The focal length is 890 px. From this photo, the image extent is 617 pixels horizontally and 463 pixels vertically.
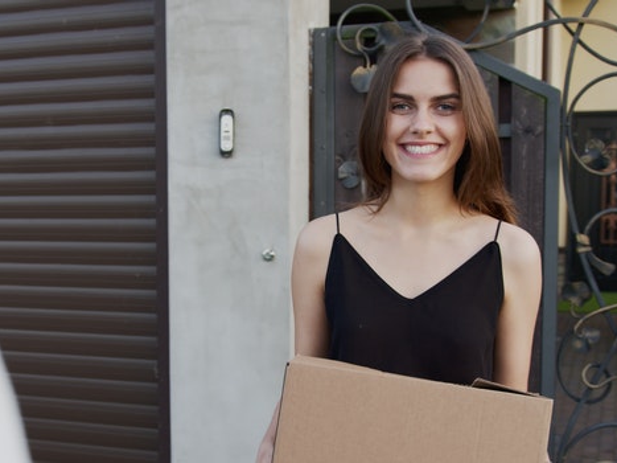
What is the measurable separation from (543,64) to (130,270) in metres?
7.17

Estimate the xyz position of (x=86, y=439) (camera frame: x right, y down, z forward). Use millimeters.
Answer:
(-1009, 946, 3998)

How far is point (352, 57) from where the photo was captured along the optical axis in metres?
3.37

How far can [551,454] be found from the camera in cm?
336

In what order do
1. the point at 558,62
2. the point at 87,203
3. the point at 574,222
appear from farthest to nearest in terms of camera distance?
the point at 558,62 → the point at 87,203 → the point at 574,222

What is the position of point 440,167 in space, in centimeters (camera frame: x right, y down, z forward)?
(27, -13, 180)

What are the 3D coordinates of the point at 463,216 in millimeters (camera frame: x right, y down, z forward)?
(330, -32, 1914)

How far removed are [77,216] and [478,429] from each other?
9.40 ft

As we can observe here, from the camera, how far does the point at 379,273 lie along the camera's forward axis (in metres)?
1.87

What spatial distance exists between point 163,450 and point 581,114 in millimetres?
10653

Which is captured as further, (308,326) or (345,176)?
(345,176)

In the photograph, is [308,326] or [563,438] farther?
[563,438]

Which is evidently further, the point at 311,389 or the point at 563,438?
the point at 563,438

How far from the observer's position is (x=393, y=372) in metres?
1.82

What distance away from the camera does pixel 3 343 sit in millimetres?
4099

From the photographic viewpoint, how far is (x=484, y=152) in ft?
6.01

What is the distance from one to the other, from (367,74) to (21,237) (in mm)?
1814

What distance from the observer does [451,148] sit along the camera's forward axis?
1.81 metres

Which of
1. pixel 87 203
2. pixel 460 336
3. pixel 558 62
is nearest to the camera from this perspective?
pixel 460 336

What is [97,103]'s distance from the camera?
383 cm

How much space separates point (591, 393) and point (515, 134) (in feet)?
3.23

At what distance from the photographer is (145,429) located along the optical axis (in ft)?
12.7

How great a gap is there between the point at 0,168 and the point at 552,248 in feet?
8.13
